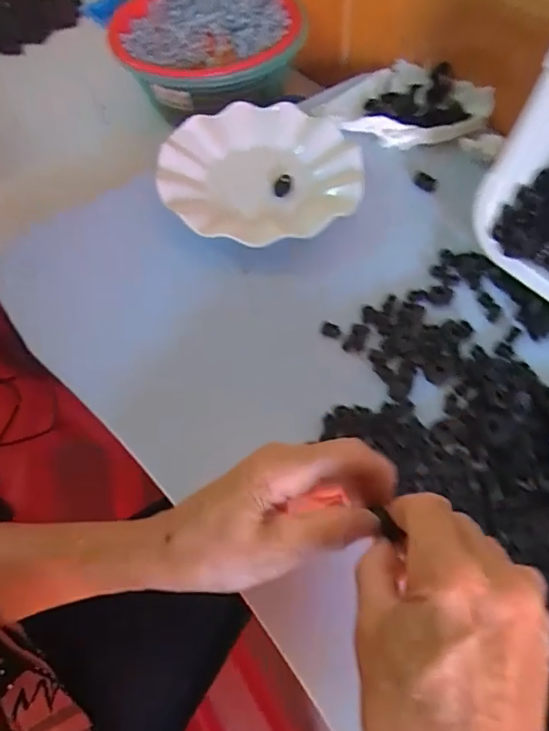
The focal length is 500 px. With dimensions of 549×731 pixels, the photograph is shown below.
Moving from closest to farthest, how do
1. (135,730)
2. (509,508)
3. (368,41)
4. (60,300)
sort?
1. (509,508)
2. (135,730)
3. (368,41)
4. (60,300)

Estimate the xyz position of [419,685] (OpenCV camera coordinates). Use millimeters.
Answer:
(50, 111, 179)

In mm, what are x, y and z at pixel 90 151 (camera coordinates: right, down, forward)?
(-246, -288, 671)

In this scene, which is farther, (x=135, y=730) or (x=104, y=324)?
(x=104, y=324)

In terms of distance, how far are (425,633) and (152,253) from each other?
41.8cm

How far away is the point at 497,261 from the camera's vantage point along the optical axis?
15.63 inches

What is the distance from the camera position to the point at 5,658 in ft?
1.145

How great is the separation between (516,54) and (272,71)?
1.139 feet

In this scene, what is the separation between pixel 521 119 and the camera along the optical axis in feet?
1.130

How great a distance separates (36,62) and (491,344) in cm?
80.6

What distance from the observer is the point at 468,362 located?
1.216 feet

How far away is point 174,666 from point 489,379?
0.370 m

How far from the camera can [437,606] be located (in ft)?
0.610

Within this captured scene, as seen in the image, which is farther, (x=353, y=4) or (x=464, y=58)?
(x=464, y=58)

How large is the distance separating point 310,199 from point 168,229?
0.134 meters

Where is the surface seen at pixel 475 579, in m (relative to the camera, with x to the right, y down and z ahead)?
(0.074, 0.078, 0.186)

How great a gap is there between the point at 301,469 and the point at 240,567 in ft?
0.179

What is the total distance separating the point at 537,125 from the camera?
1.157 ft

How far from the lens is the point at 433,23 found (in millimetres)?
545

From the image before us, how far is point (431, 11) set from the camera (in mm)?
523

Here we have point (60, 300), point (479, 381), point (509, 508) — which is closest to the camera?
point (509, 508)

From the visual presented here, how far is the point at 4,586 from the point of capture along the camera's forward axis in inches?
11.56

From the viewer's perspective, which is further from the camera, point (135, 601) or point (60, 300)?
point (60, 300)
